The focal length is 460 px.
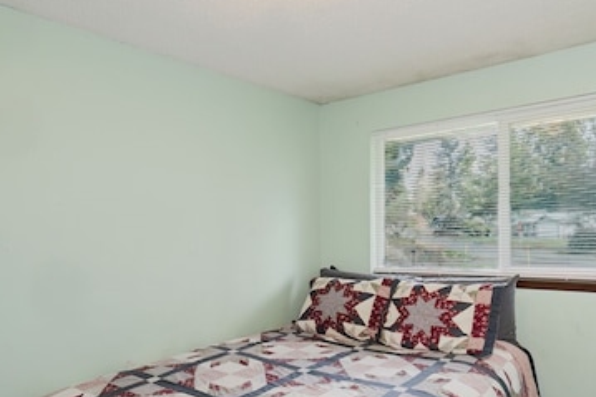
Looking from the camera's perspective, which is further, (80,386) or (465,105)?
(465,105)

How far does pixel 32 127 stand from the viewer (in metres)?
2.09

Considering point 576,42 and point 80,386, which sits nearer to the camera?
point 80,386

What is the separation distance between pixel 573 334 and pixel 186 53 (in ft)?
8.45

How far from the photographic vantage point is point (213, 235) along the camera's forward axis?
275cm

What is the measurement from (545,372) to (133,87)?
8.83 feet

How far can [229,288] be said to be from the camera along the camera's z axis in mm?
2805

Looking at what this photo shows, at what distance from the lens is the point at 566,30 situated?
7.35ft

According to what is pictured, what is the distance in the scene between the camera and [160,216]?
98.2 inches

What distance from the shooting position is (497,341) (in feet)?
7.52

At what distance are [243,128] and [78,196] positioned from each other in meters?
1.12

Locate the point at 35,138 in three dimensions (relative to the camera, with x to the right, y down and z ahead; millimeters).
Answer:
(-1115, -245, 2091)

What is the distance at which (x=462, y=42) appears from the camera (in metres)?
2.40

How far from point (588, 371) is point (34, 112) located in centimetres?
296

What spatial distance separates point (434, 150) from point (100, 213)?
2.03 metres

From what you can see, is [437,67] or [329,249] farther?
[329,249]

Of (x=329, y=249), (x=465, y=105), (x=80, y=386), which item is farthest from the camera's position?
(x=329, y=249)

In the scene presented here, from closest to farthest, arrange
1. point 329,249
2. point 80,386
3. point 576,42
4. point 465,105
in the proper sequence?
point 80,386, point 576,42, point 465,105, point 329,249

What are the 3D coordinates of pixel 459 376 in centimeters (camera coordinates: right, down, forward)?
(70, 77, 188)

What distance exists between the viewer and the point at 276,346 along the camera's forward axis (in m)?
2.46

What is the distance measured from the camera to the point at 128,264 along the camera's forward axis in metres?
2.34

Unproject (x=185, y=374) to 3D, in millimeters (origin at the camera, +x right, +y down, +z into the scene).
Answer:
(-493, 783, 2011)

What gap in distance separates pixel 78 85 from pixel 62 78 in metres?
0.07
